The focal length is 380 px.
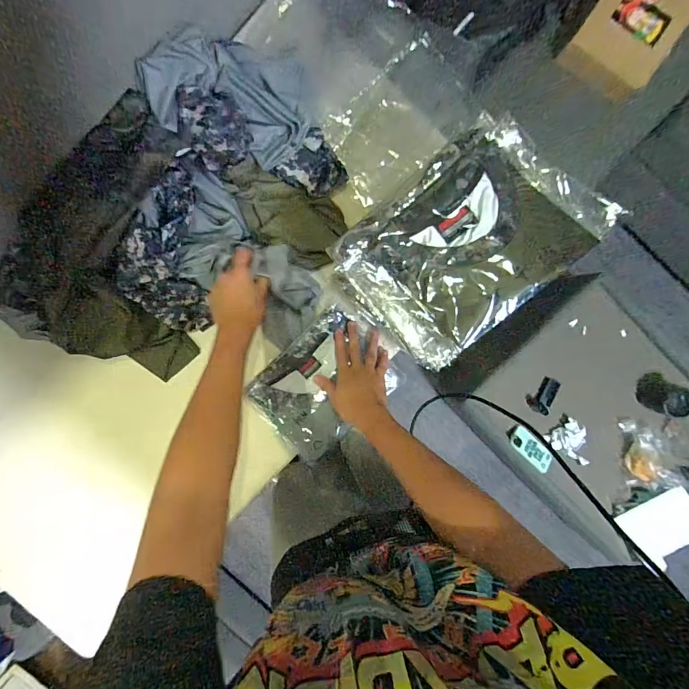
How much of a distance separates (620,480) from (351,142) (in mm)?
1276

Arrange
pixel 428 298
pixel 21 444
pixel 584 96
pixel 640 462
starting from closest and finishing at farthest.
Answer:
pixel 428 298 < pixel 21 444 < pixel 584 96 < pixel 640 462

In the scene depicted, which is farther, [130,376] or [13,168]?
[130,376]

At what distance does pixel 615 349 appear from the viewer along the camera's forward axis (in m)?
1.21

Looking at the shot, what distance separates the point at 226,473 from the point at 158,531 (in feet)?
0.30

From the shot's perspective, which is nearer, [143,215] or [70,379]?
[143,215]

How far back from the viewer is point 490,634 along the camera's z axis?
0.27m

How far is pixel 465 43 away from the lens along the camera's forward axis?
2.439 feet

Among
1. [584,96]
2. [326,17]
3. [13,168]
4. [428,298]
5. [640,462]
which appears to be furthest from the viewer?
[640,462]

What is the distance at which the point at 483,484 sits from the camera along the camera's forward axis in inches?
56.38

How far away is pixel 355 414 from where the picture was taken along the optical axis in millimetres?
620

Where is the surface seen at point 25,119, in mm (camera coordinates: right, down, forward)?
(-497, -347, 555)

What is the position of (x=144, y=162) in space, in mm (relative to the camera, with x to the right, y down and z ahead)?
(-315, -281, 572)

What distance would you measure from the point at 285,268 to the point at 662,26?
1.09 metres

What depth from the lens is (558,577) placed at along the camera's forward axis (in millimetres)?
338

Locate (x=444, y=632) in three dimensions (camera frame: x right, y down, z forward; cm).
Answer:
(7.8, 23.3, 30.1)

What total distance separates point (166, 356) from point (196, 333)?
0.235ft

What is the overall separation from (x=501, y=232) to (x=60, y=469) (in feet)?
3.27

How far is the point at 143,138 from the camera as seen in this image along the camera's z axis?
22.43 inches

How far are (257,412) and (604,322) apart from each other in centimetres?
107.7

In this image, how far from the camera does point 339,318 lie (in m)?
0.68

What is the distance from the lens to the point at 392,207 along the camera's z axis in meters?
0.50

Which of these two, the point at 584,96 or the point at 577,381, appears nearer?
the point at 584,96
